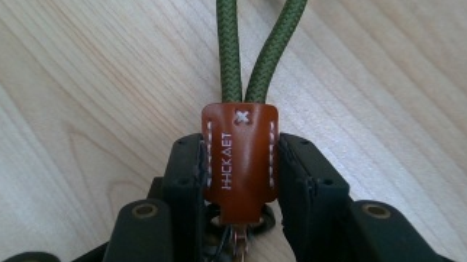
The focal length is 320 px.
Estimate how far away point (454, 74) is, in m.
0.129
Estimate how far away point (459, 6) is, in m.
0.130
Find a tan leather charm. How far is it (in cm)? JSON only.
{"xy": [238, 123], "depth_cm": 8.4}
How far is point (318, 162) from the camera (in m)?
0.082
